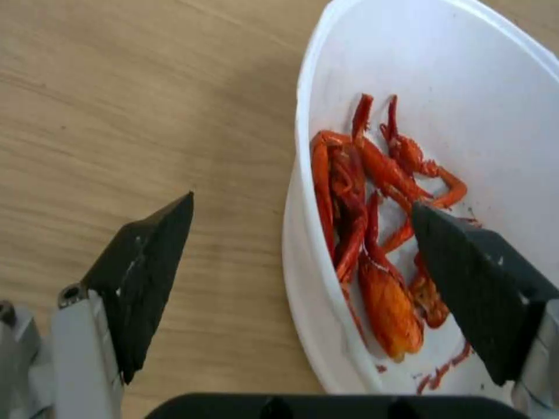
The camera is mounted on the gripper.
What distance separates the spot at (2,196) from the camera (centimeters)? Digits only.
16.1
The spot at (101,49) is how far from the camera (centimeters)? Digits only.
21.2
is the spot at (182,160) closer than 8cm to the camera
No.
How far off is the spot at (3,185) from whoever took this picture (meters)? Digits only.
0.163
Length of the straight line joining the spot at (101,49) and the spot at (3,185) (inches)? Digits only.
3.8
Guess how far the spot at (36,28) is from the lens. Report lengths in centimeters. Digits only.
20.2
